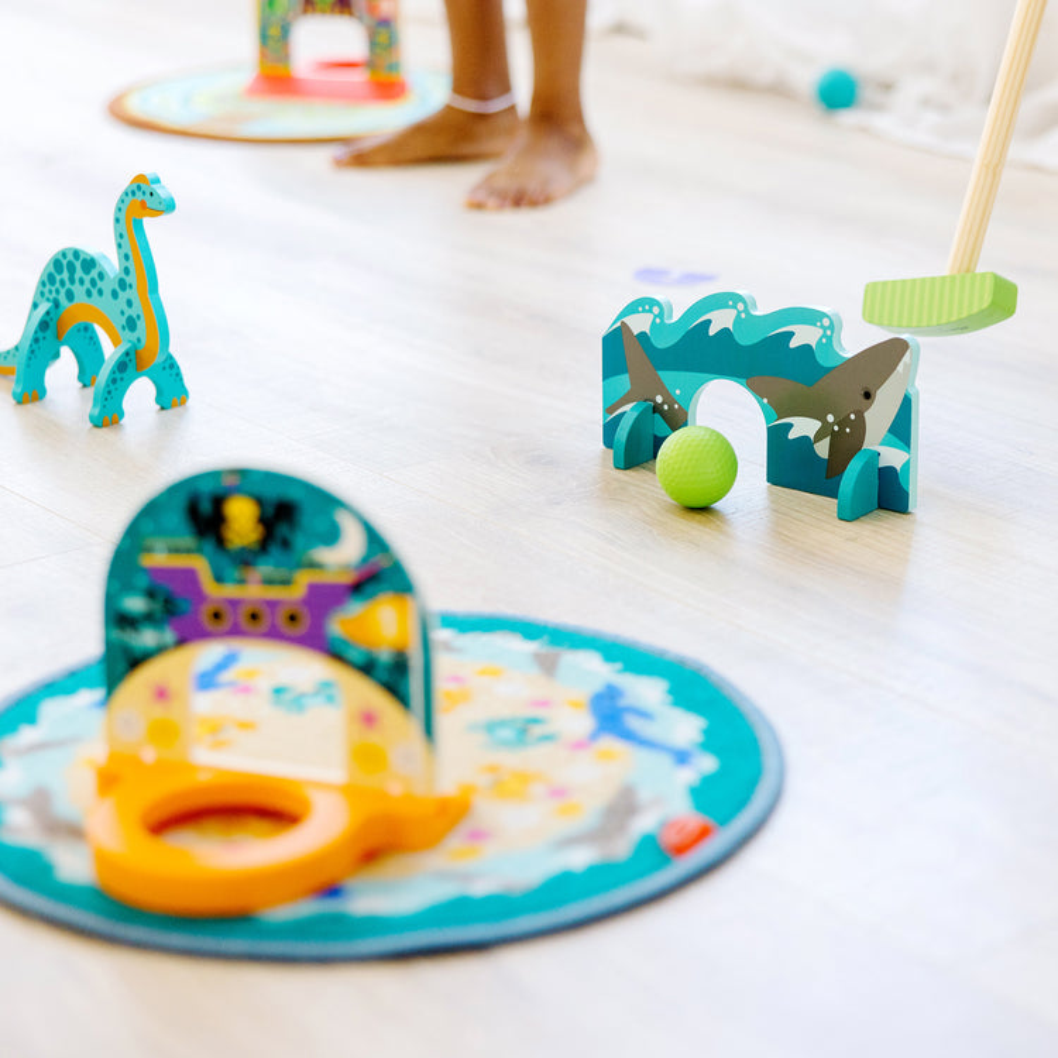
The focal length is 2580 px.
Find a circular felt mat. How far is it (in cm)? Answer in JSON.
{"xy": [268, 114], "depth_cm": 236.2}
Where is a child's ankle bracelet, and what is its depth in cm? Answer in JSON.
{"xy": [481, 103], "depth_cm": 219.1}
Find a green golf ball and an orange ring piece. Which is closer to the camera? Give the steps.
Green golf ball: pixel (697, 466), depth: about 145.7 cm
Orange ring piece: pixel (254, 861), depth: about 115.5 cm
Compare the depths: 115.5 < 145.7
Closer to the camera: orange ring piece
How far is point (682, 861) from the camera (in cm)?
117.7
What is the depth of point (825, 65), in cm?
245.2
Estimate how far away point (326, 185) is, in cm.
210.7
